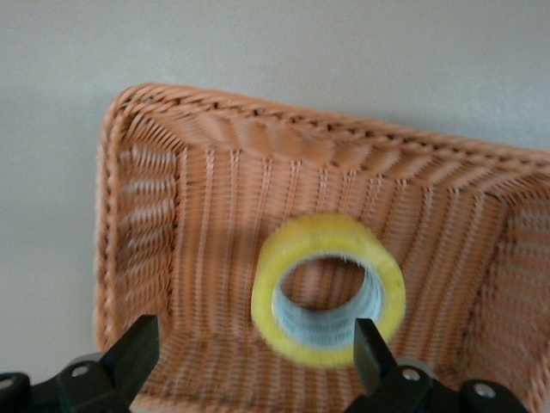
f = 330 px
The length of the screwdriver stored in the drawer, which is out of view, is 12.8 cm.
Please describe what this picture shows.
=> A roll of yellow tape rests inside a brown woven basket on a plain grey surface, with two black gripper fingers visible at the lower edge.
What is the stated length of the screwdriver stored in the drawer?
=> The stated length of the screwdriver is 12.8 cm.
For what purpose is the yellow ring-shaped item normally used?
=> It is normally used for sticking or sealing things together.
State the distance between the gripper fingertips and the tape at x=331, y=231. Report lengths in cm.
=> roughly 10.0 cm
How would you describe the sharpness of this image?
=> Slightly blurred and soft.
